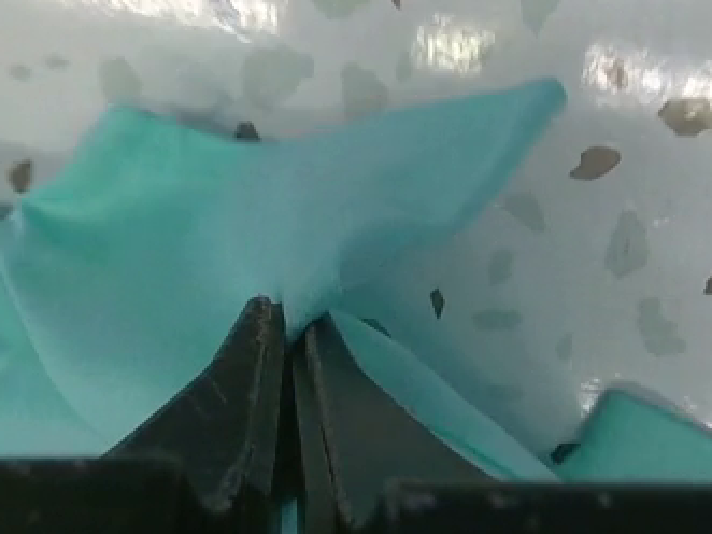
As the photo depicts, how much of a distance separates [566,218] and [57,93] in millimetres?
169

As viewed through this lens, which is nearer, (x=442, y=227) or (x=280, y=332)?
(x=280, y=332)

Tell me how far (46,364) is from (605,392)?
16.8 cm

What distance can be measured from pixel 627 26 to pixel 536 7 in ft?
0.083

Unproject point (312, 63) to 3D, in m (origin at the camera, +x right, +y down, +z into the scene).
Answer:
(-0.013, -0.062, 0.256)

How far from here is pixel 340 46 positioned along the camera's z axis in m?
0.254

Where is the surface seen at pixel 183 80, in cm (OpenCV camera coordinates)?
(-5.5, -6.0, 26.5)

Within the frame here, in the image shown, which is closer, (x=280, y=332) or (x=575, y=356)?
(x=280, y=332)

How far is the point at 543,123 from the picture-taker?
245mm

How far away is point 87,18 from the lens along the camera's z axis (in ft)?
0.875

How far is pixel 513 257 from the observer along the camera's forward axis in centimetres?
25.8

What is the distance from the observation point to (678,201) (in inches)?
9.68

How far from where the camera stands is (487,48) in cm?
24.6

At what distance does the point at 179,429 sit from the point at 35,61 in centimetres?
22.4

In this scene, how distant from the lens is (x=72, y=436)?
0.855 ft

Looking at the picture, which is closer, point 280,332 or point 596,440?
point 280,332

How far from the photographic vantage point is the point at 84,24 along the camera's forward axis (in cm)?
26.7

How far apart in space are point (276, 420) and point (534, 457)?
0.183 metres

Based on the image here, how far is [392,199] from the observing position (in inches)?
10.02

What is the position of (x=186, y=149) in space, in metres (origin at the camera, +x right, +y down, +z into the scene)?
(-0.052, -0.036, 0.256)

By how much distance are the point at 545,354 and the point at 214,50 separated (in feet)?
0.455
